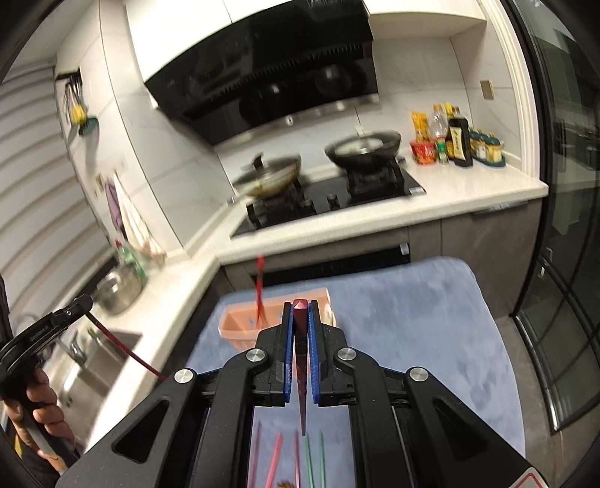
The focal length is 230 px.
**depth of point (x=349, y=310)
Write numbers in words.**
forty-nine centimetres

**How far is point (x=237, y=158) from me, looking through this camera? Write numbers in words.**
one hundred nineteen centimetres

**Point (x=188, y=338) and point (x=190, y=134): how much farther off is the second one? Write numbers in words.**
thirty-five centimetres

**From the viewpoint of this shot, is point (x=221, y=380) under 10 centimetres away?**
yes

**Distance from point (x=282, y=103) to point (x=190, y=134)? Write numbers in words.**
forty-eight centimetres

